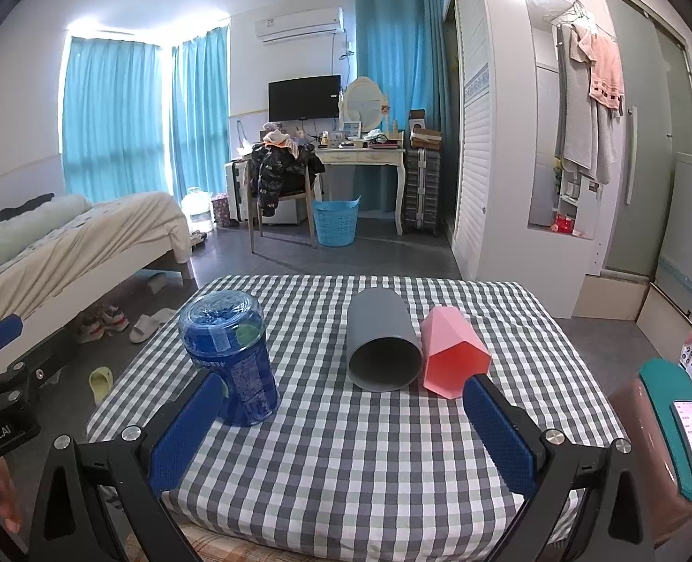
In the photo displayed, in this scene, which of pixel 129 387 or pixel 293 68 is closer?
pixel 129 387

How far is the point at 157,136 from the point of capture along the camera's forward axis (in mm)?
2659

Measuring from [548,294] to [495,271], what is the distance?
1.084 feet

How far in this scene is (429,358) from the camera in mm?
241

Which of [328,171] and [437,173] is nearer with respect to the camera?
[437,173]

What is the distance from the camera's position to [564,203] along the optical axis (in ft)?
7.45

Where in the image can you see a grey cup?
[382,345]

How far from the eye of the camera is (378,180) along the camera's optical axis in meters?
2.55

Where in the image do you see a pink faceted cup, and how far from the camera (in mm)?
(455,357), 237 mm

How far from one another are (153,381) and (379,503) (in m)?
0.27

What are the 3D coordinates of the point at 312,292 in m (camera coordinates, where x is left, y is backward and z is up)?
(0.052, -0.444, -0.018)

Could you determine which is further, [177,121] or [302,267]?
[177,121]

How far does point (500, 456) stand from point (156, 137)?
393.3 centimetres

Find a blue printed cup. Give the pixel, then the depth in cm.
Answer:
(229,364), 19.3 cm

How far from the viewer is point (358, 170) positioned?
2551mm

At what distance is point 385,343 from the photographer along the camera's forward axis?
0.32m

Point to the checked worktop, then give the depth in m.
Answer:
[344,444], 0.215 m

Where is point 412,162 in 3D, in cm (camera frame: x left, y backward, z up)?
(-52.3, -209.9, 92.9)

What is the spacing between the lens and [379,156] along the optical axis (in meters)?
2.12

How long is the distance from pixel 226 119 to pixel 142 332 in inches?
105.67

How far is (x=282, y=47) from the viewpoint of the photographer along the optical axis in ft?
7.10
